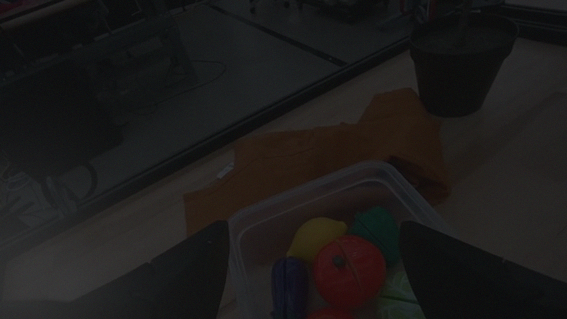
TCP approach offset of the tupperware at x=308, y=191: 187 mm.
